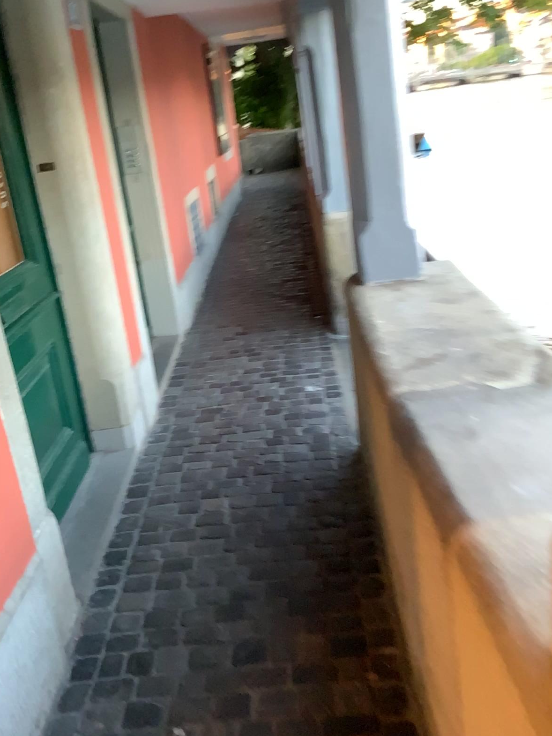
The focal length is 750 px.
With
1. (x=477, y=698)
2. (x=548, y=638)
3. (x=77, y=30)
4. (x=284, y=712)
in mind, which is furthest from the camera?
(x=77, y=30)

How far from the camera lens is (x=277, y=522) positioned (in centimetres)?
263

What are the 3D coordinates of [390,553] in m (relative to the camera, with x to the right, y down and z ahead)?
(0.32, 0.51, 2.11)

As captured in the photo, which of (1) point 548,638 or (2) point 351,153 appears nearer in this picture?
(1) point 548,638

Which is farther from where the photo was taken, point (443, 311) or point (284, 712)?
point (443, 311)

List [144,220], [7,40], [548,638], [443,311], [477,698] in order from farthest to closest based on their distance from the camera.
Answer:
1. [144,220]
2. [7,40]
3. [443,311]
4. [477,698]
5. [548,638]

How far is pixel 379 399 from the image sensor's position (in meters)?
1.82

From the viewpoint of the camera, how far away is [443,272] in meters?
2.65

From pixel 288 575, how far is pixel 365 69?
1635 mm

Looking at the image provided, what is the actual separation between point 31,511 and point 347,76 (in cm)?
167

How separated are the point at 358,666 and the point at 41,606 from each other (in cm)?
83

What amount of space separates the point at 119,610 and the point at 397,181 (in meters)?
1.65

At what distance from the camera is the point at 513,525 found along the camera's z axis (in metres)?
1.14

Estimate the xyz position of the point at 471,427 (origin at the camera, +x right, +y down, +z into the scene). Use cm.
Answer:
(37, 11, 146)

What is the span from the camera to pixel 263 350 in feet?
14.5

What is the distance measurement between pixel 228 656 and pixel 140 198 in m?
3.11

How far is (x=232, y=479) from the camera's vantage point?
9.71ft

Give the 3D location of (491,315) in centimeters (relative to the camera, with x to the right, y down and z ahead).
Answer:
(60, -15, 210)

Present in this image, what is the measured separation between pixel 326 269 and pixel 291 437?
5.40 ft

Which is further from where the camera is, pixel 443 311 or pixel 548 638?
pixel 443 311

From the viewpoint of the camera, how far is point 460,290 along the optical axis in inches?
93.8

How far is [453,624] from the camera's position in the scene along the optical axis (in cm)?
129

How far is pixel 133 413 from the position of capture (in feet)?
10.9
